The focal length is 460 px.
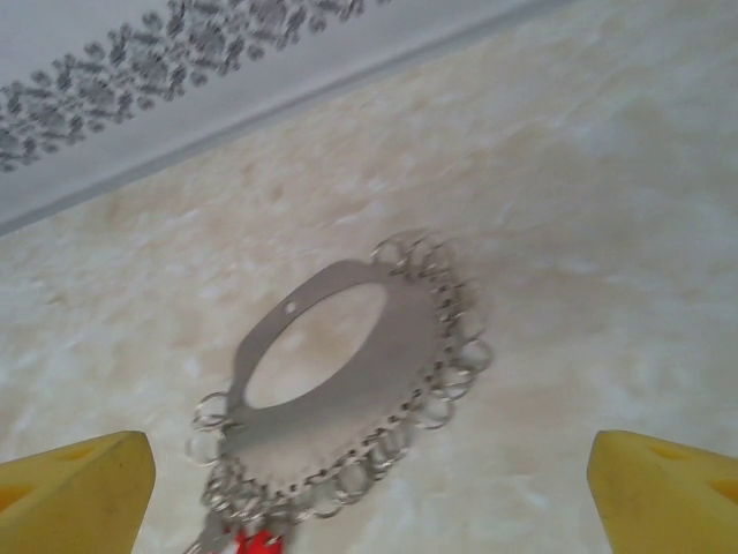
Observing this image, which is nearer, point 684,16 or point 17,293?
point 684,16

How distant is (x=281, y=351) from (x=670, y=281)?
0.741 ft

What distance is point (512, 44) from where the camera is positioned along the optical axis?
1.130 ft

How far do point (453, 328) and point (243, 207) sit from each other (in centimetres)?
20.7

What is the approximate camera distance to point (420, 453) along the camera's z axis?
0.778ft

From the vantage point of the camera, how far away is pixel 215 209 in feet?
1.255

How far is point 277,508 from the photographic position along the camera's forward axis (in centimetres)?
25.1

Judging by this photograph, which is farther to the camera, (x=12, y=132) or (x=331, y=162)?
(x=12, y=132)

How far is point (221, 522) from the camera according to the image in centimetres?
25.9

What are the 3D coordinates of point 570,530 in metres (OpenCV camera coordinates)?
(0.089, 0.110, 0.200)

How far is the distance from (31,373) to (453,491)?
1.173 ft

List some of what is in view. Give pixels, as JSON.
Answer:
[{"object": "keyring", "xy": [347, 382]}]

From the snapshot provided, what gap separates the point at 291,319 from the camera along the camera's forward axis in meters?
0.304

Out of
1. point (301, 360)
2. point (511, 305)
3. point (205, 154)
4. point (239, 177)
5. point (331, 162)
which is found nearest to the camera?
point (511, 305)

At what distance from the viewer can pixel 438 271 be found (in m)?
0.281

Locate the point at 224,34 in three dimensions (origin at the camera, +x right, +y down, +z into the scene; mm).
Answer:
(-121, -206, 375)

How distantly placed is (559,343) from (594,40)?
8.91 inches

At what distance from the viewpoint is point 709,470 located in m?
0.072
